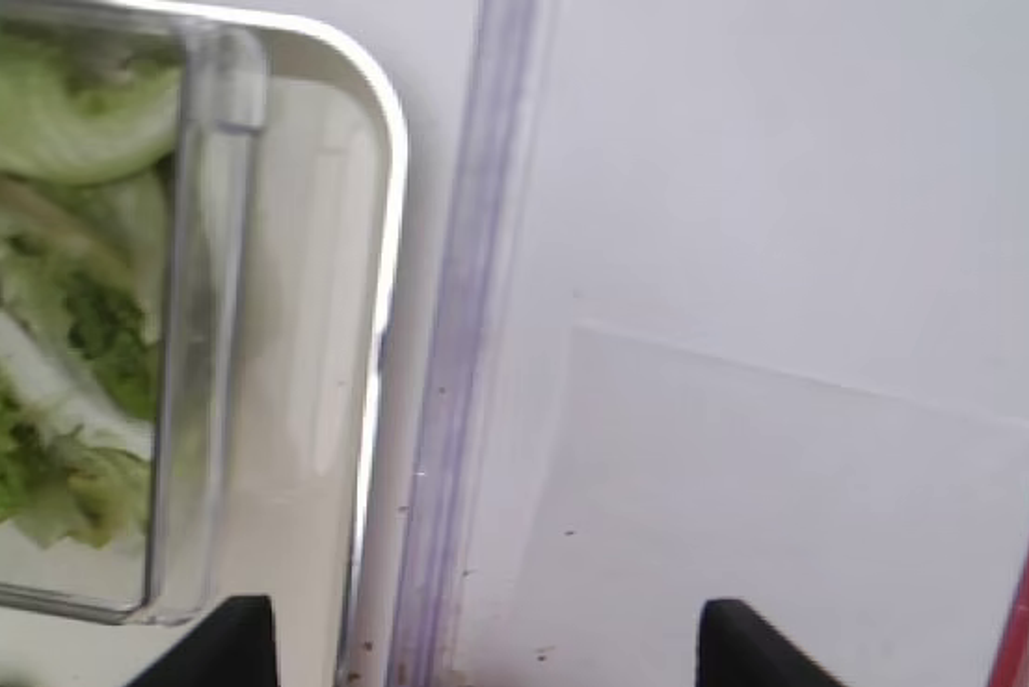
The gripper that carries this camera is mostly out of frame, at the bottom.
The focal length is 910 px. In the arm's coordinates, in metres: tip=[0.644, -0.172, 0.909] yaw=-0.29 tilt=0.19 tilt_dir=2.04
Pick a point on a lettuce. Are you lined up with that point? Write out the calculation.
Lettuce: pixel (2, 94)
Going straight down, the gripper lands at: (549, 422)
Offset right in the picture ≈ -0.127 m
Offset up in the picture ≈ 0.081 m
Picture right, in the arm's axes = (cos(yaw), sin(yaw)) = (cos(-0.29), sin(-0.29)) = (0.958, -0.286)
Picture up, in the arm's axes = (-sin(yaw), cos(yaw)) = (0.286, 0.958)
Move = offset right × picture right + offset up × picture up = -0.127 × (0.958, -0.286) + 0.081 × (0.286, 0.958) = (-0.099, 0.114) m
New position = tip + move = (0.644, -0.172) + (-0.099, 0.114) = (0.545, -0.058) m
Distance to move = √((-0.099)² + 0.114²) = 0.151 m
Lined up (within 0.02 m)? 0.151 ≥ 0.02, so no
